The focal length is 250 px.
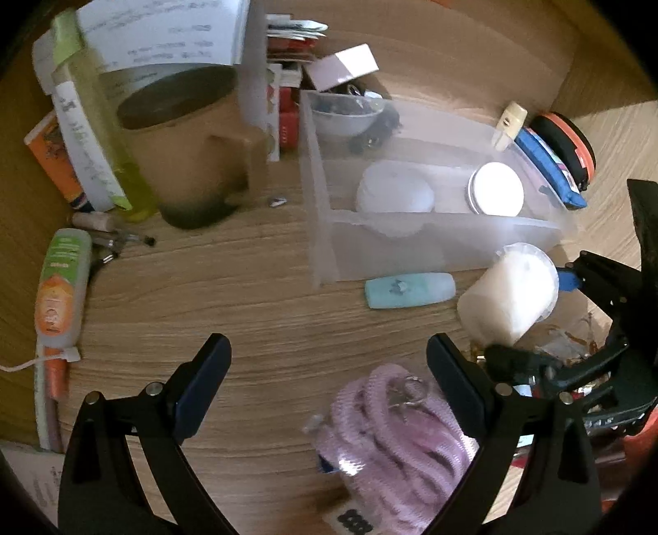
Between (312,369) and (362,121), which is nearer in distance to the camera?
(312,369)

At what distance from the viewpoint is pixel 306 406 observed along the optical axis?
136mm

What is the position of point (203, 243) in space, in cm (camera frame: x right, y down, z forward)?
(-10.1, -1.8, 18.7)

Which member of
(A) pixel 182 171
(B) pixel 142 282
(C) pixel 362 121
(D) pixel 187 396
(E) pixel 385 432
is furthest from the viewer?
(C) pixel 362 121

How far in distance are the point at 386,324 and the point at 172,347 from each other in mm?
150

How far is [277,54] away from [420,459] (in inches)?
11.61

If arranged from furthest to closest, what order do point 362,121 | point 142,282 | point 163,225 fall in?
point 362,121, point 163,225, point 142,282

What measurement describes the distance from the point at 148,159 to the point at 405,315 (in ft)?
0.68

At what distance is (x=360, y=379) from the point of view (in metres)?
0.13

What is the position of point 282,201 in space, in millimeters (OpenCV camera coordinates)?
(-41, -57, 216)

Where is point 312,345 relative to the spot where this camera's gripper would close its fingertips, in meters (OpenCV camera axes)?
(-0.010, 0.016, 0.026)

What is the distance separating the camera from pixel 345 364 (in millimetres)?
152

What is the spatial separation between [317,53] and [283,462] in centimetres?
39.4

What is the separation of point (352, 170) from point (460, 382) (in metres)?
0.23

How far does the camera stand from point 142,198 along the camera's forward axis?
0.583 feet

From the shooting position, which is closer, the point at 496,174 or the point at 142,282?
the point at 142,282

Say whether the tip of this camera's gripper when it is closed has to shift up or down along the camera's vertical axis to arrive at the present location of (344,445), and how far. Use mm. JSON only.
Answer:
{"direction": "down", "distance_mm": 49}

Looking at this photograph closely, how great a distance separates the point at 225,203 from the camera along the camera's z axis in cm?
18.3

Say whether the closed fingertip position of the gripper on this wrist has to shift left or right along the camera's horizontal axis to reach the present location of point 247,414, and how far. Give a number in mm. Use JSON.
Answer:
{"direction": "left", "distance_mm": 49}

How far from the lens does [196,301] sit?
162 mm

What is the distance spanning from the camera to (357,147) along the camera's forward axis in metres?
0.26

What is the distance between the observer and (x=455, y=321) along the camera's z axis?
0.17 m

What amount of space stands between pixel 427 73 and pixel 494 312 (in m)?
0.34

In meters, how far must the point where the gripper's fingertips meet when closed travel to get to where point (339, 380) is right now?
0.04

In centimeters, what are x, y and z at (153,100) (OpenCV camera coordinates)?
(-11.0, -10.4, 10.4)

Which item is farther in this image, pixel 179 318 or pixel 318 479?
pixel 179 318

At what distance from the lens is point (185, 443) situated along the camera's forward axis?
11.0cm
